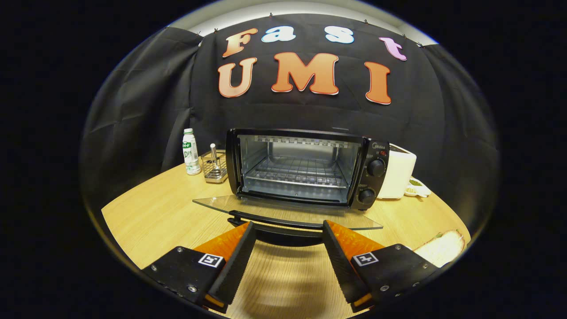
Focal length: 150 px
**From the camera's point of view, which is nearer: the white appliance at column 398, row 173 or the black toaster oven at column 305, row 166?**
The white appliance is closer to the camera.

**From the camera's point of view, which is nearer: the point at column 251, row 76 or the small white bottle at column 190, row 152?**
The small white bottle at column 190, row 152 is closer to the camera.

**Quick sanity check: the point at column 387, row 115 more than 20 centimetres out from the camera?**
yep

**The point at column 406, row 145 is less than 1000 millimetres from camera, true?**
yep

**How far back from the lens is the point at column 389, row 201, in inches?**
About 12.7 inches.

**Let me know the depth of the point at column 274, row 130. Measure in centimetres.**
Around 25.6 centimetres.

